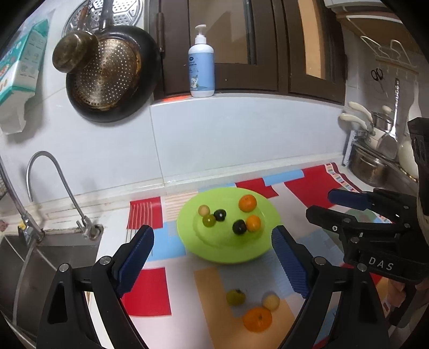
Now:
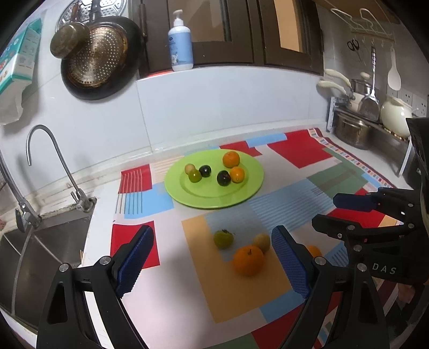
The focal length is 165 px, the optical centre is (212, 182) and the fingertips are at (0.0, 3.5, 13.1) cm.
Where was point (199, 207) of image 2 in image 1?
[213, 261]
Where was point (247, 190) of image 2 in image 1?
[262, 243]
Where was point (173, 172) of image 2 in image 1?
[186, 213]
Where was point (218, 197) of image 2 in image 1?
[232, 250]
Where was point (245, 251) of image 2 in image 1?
[256, 315]
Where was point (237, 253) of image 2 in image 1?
[248, 313]
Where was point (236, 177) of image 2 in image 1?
[252, 227]
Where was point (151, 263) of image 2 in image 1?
[162, 311]
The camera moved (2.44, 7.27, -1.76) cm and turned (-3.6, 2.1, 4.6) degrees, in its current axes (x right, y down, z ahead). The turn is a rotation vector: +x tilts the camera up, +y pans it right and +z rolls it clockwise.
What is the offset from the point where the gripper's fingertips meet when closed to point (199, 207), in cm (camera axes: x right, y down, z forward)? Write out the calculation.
In image 1: (213, 261)
Lens distortion: too large to triangulate
Depth by eye ~ 28.2 cm
Right of the camera = (x - centre x) * depth / focal length = (199 - 212) * 28.2 / 165 = -2.2 cm
Down from the camera = (y - centre y) * depth / focal length = (207 - 182) * 28.2 / 165 = 4.3 cm
Offset = (right, down, depth) - fingertips = (-2.2, 4.3, 28.2) - (0.0, 3.5, 13.1) = (-2.2, 0.8, 15.1) cm
Is that point where the fingertips would close? no
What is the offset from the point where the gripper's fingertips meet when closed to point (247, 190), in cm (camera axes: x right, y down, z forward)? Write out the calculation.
In image 1: (262, 243)
Lens distortion: too large to triangulate
Depth by eye ~ 31.0 cm
Right of the camera ~ 6.7 cm
Down from the camera ~ 1.6 cm
Offset = (right, down, depth) - fingertips = (6.7, 1.6, 31.0) - (0.0, 3.5, 13.1) = (6.7, -1.9, 17.9) cm
Is that point where the fingertips would close? no
